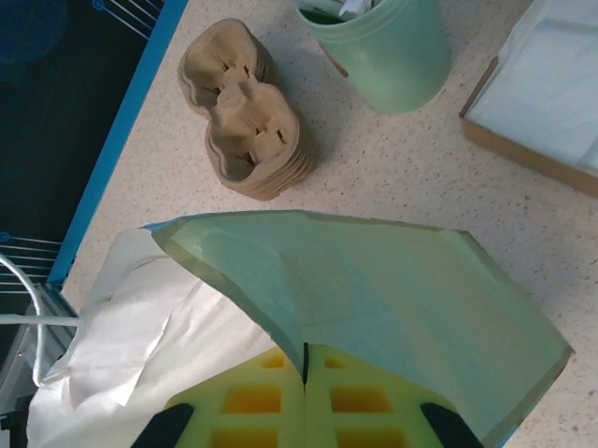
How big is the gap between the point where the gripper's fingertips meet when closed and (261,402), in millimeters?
23

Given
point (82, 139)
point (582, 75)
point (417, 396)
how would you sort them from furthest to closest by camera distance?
point (82, 139)
point (582, 75)
point (417, 396)

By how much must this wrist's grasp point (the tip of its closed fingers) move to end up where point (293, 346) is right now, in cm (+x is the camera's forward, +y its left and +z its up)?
(-0.9, 0.3, 0.7)

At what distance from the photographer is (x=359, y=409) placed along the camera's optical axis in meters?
0.07

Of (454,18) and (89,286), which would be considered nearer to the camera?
(454,18)

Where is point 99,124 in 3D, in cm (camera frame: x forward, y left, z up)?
(67.7, 37.5, 19.3)

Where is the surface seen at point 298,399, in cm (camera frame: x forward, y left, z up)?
(6.4, 0.0, -3.0)

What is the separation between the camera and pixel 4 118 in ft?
1.85

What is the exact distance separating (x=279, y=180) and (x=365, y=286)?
10.67 inches

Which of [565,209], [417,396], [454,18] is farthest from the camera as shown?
[454,18]

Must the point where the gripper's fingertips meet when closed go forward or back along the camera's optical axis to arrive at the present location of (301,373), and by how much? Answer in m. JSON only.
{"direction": "back", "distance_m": 0.019}

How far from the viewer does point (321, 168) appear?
1.447 feet

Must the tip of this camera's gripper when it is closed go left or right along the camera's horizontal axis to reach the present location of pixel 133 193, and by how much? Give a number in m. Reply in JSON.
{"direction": "left", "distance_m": 0.282}

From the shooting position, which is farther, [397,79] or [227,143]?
[227,143]

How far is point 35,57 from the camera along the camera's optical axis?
561 mm

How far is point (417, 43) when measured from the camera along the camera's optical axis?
30.9 centimetres

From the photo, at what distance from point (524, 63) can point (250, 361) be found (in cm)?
34.8

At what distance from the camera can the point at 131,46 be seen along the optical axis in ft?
2.17

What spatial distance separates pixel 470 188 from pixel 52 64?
648mm

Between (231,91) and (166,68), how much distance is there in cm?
29.4

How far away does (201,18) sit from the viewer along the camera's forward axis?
1.966 feet

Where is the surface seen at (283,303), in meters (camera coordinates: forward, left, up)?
(0.092, 0.004, -0.019)

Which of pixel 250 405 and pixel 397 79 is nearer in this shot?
pixel 250 405

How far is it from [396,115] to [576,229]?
20.3cm

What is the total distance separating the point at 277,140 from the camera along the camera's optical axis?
41.2 cm

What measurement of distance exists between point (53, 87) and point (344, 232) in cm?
66.4

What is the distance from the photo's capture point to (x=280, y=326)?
0.09 metres
